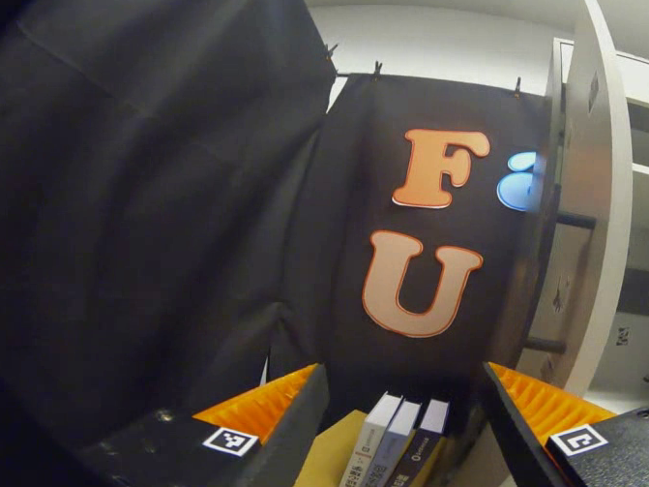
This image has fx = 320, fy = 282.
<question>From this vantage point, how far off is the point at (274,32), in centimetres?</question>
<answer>around 55.4 centimetres</answer>
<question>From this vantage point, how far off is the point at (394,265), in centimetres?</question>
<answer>around 81.7 centimetres</answer>
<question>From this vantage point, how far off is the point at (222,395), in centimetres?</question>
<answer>around 66.2 centimetres</answer>
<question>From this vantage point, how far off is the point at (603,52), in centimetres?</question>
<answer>around 12.0 centimetres</answer>
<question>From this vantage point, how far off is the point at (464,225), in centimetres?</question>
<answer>around 75.1 centimetres</answer>
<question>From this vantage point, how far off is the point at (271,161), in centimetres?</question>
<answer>around 72.2 centimetres</answer>
